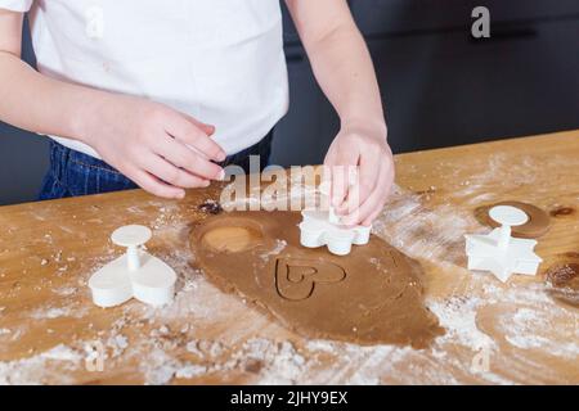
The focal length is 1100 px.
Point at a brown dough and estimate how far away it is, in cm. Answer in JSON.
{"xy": [317, 281], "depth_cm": 92.6}
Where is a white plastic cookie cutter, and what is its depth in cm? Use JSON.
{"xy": [133, 274], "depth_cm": 91.3}
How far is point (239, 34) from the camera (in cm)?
108.7
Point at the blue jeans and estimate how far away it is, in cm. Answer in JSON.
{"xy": [108, 179], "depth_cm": 110.1}
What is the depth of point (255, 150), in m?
1.170
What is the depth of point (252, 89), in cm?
112.7
